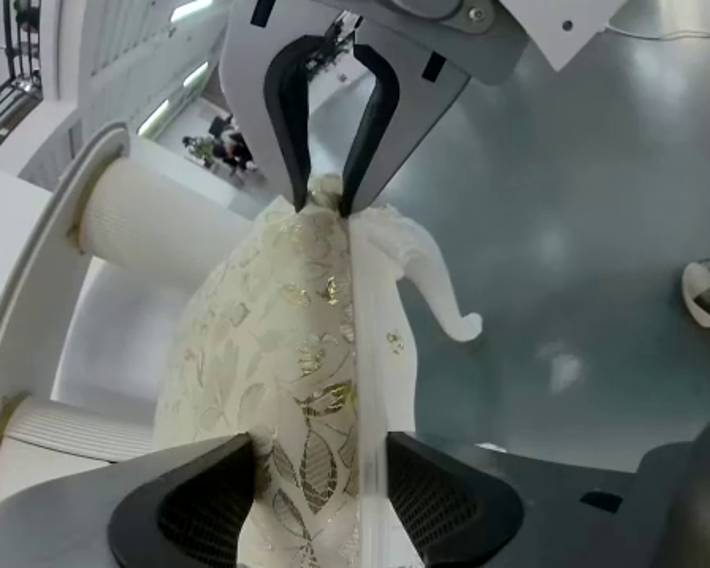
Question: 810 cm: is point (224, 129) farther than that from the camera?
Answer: No

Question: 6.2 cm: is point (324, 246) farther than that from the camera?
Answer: Yes

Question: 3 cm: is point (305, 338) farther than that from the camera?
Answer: Yes

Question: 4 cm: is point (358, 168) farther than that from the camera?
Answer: Yes

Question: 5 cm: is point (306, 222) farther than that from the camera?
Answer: Yes

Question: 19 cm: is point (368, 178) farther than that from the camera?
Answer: No

